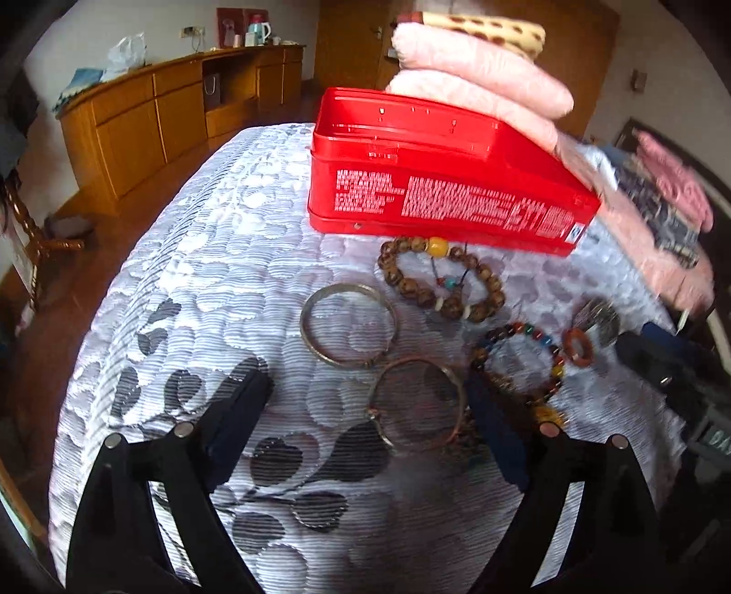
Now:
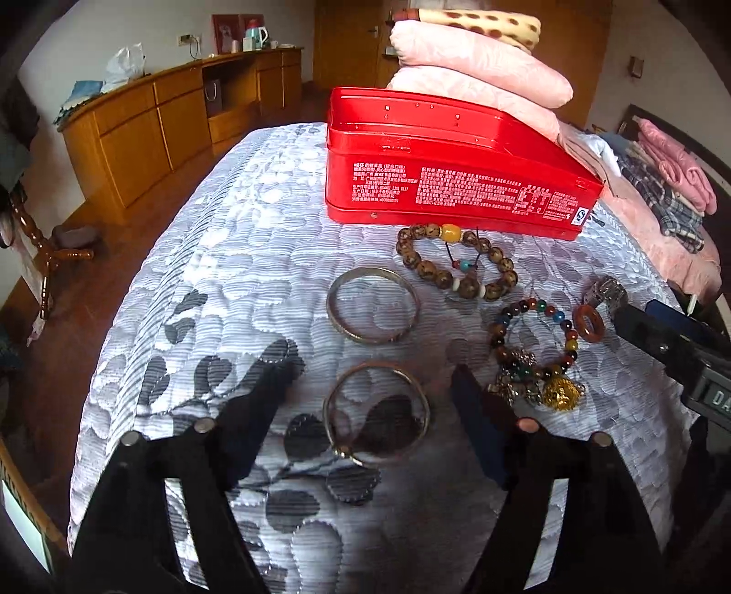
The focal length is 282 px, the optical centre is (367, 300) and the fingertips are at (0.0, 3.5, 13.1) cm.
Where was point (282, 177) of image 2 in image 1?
[267, 180]
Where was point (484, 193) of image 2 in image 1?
[476, 206]
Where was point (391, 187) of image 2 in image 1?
[376, 197]
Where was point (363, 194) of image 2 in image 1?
[346, 203]
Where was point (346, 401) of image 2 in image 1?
[316, 426]
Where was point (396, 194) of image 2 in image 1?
[381, 205]
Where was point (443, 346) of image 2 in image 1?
[420, 371]
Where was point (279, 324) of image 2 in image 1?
[251, 340]
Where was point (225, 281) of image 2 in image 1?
[200, 291]
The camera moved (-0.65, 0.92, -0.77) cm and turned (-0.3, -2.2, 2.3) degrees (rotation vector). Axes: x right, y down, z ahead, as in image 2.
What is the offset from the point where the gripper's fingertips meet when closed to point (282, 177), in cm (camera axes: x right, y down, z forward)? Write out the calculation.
Same point in image 1: (267, 180)
Lens distortion: too large to triangulate
Estimated depth ~ 23.8 cm
Right of the camera ~ -8.0 cm
Down from the camera ~ -11.5 cm
Offset = (right, down, depth) - fingertips = (-8.0, -11.5, 23.8) - (0.0, 3.5, 13.1) = (-8.0, -15.0, 10.7) cm
Would the fingertips close on that exact spot? no
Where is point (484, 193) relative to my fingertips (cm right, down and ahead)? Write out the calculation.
Same point in image 1: (476, 206)
Lens distortion: too large to triangulate
Estimated depth ~ 18.0 cm
Right of the camera ~ 8.4 cm
Down from the camera ~ -7.7 cm
Offset = (right, down, depth) - fingertips = (8.4, -7.7, 18.0) - (0.0, 3.5, 13.1) = (8.4, -11.2, 4.9) cm
Would the fingertips close on that exact spot? no
